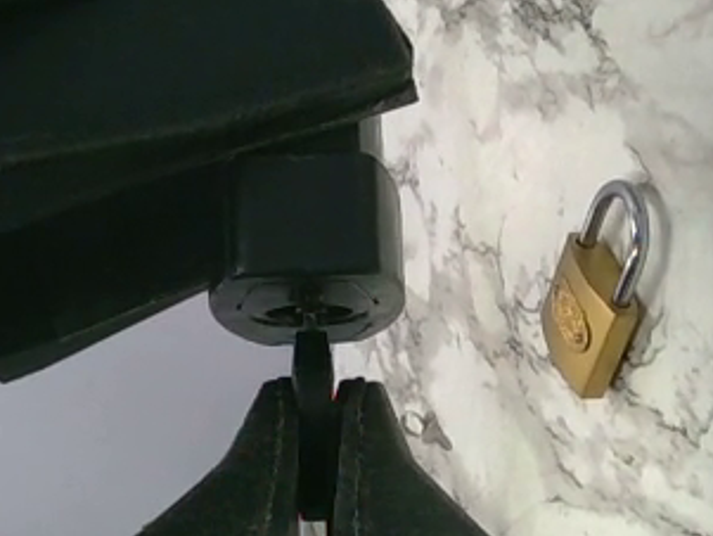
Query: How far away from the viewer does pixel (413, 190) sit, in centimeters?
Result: 46.6 cm
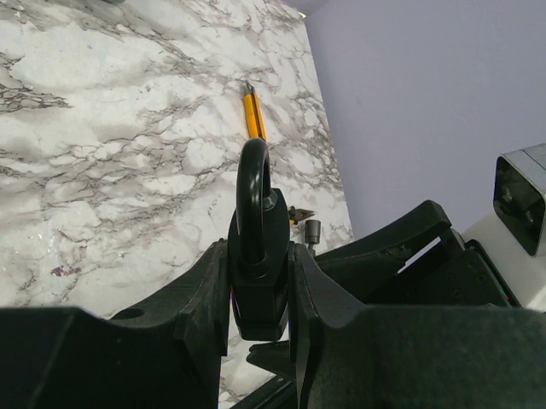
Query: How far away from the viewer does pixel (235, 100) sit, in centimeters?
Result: 54.6 cm
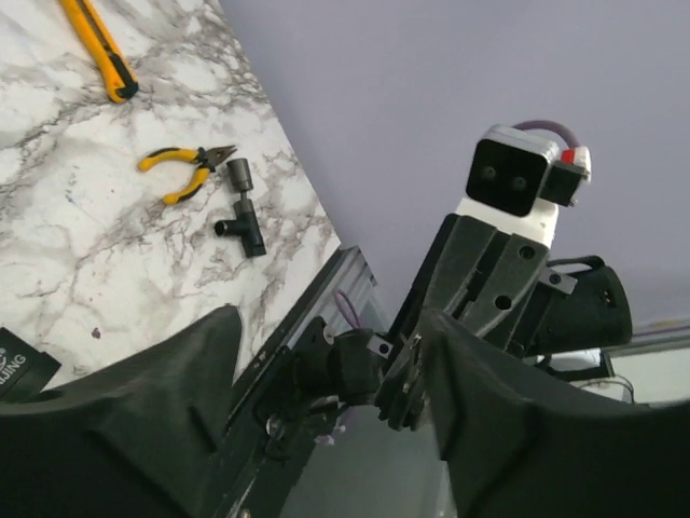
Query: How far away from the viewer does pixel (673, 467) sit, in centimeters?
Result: 3.9 cm
